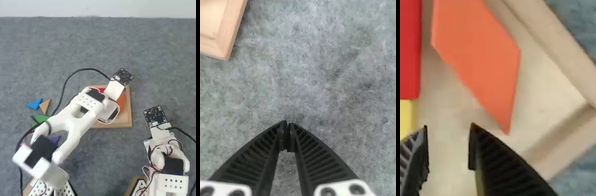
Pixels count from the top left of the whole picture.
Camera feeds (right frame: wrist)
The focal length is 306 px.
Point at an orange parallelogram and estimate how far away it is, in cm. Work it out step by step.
Position in the image: (475, 47)
Edges: (445, 61), (498, 21)
Size in pixels = √((498 - 445)² + (61 - 21)²) = 66 px
Physical size ≈ 2.7 cm
Distance = focal length × physical size / size in pixels = 306 × 2.7 / 66 = 12.5 cm
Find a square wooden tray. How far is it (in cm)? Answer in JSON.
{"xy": [587, 113], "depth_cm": 13.3}
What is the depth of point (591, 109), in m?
0.133
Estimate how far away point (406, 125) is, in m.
0.128
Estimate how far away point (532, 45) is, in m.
0.128
